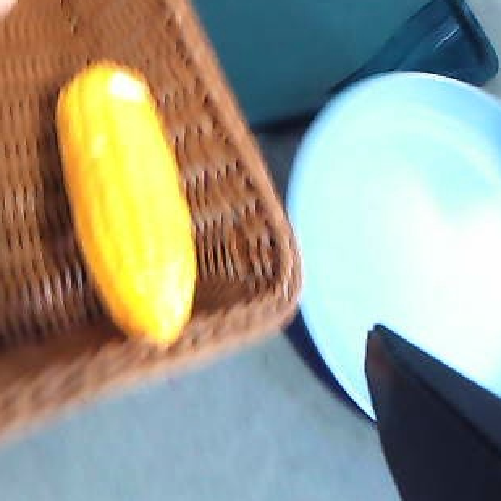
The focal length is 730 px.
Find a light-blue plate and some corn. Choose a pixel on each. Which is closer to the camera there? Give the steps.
Light-blue plate: pixel (424, 243), depth ≈ 43.4 cm
Corn: pixel (133, 218), depth ≈ 27.4 cm
Compare the depths: 27.4 < 43.4
Closer: corn
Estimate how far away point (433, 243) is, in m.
0.44
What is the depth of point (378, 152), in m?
0.45
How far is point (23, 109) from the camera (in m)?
0.35
